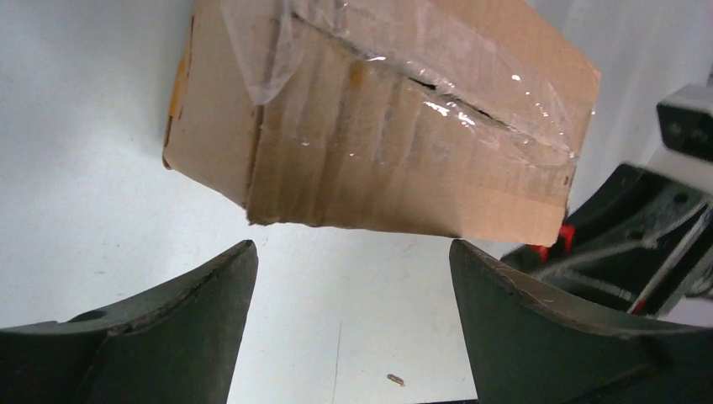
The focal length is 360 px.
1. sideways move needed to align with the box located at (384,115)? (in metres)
0.010 m right.
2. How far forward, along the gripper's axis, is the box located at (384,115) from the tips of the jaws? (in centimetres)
1.1 cm.
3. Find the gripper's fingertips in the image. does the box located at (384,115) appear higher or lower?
Higher.
